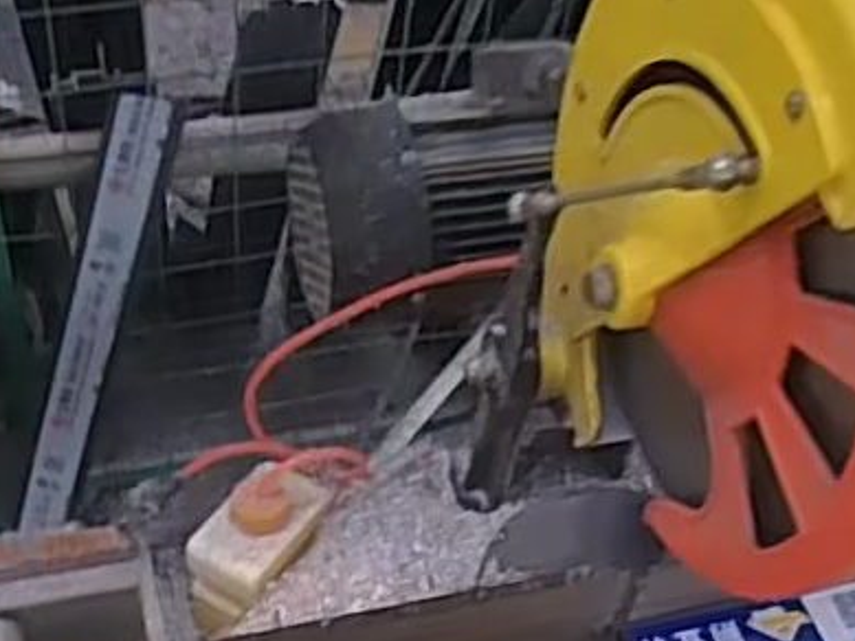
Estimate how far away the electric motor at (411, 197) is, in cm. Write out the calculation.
Opposite edges: (564, 42), (310, 319)
Physical span ≈ 25.0 cm
Apparent span = sqrt((564 - 310)^2 + (319 - 42)^2) = 376 px
Focal length ≈ 1260 px
Distance = focal length * physical span / apparent span = 1260 * 25.0 / 376 = 83.8 cm
